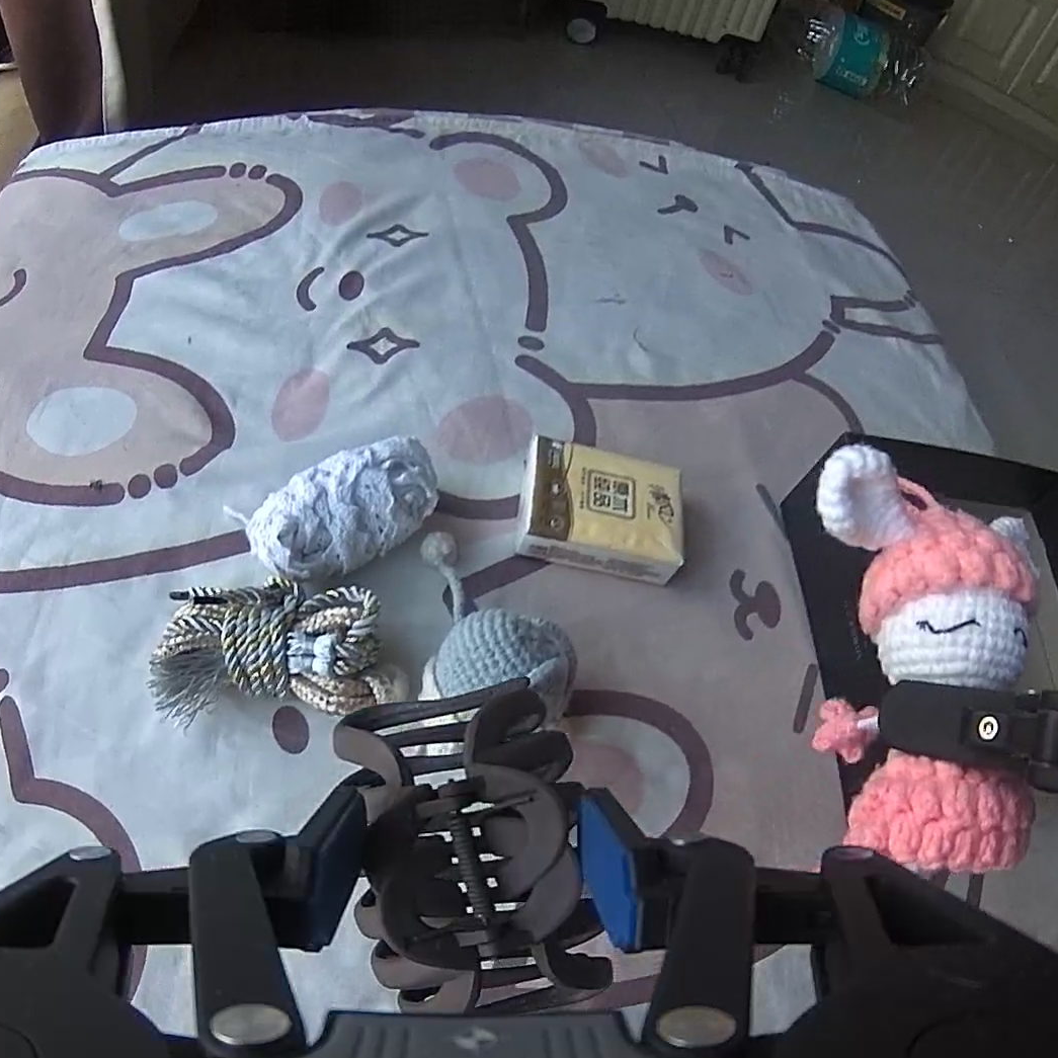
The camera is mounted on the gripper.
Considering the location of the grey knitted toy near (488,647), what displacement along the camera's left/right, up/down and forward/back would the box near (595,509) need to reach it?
4.9 centimetres left, then 6.0 centimetres down, then 5.9 centimetres back

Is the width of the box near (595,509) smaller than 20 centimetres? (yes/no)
Yes

